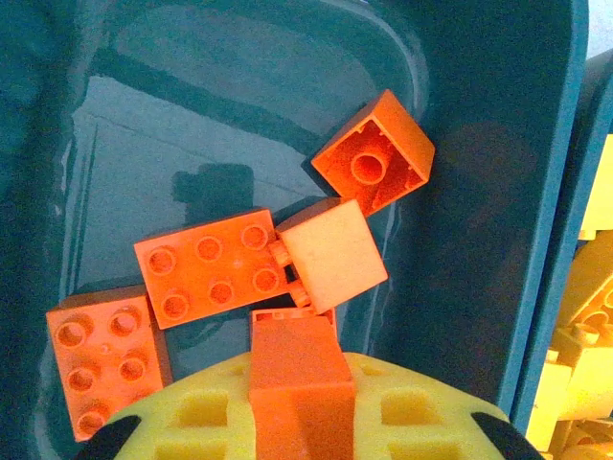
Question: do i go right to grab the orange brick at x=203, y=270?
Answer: no

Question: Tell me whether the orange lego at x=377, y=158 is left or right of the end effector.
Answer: right

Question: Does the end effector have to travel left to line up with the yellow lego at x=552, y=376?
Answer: no

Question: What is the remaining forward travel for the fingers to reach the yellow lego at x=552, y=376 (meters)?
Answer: 0.044

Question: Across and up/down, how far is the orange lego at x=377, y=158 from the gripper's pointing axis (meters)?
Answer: right by 0.029, then up by 0.034

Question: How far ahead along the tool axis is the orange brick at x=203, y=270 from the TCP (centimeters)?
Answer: 4.4

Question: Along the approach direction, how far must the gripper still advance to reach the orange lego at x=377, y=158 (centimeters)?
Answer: 7.4

